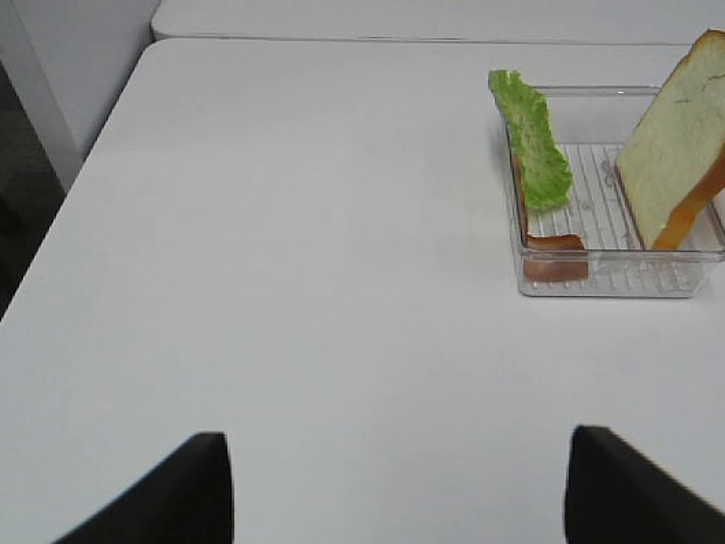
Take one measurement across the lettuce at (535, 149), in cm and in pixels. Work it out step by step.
Physical size ≈ 10.8 cm
Edges: (512, 72), (554, 208)
Size in the image = √((554 − 512)² + (208 − 72)²) = 142 px
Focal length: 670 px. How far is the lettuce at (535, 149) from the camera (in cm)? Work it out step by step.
Distance from the camera = focal length × physical size / size in the image = 670 × 10.8 / 142 = 51.0 cm
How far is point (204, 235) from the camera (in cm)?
51.2
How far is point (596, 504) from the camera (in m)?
0.105
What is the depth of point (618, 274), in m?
0.451
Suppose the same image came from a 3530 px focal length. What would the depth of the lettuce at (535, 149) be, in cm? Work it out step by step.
Distance from the camera = focal length × physical size / size in the image = 3530 × 10.8 / 142 = 268.5 cm
